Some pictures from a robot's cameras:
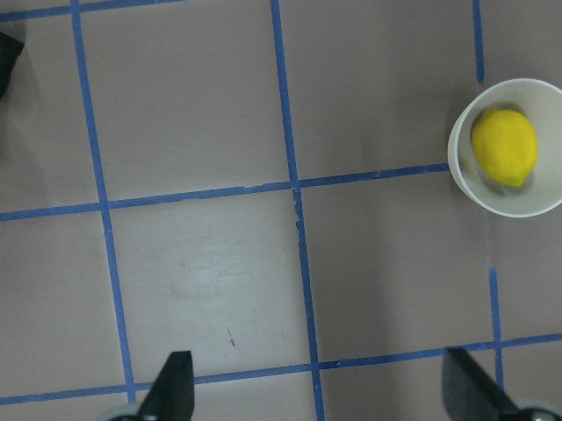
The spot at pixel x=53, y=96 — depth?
19.5 inches
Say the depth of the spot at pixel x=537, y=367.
21.2 inches
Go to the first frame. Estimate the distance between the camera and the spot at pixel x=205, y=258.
20.3 inches
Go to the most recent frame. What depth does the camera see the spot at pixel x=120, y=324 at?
20.5 inches
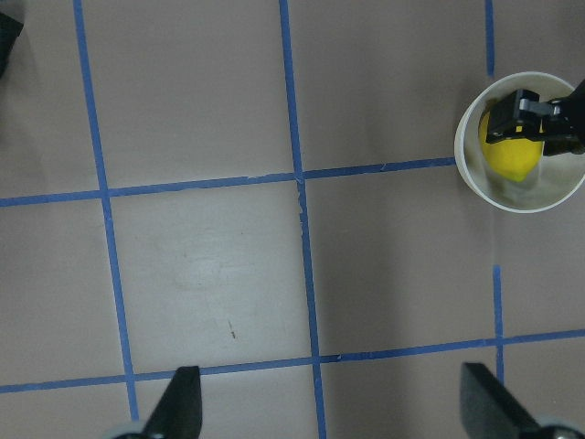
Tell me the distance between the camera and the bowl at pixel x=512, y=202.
19.1 inches
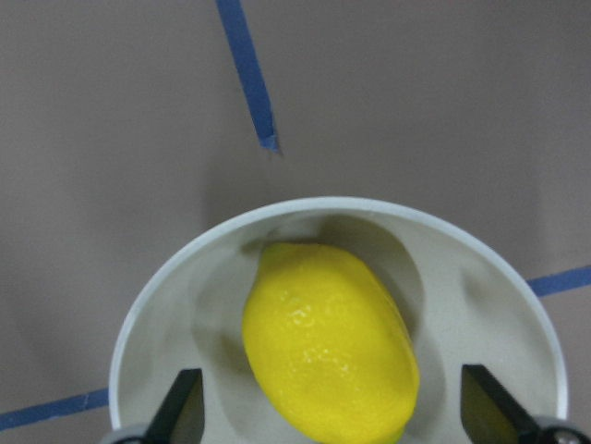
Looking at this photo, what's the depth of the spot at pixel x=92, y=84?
7.4 inches
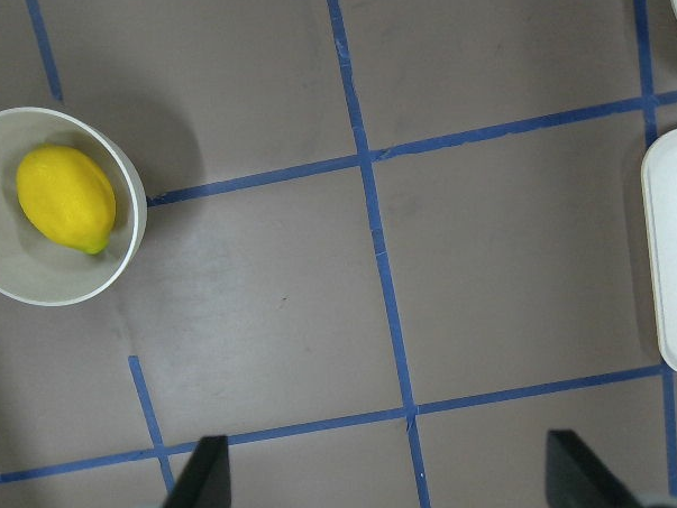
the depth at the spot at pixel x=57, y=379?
19.7 inches
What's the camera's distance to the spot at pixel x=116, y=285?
18.8 inches
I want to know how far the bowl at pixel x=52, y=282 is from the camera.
17.0 inches
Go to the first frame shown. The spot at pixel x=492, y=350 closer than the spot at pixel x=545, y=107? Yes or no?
no
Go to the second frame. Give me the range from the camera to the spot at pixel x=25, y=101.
19.8 inches
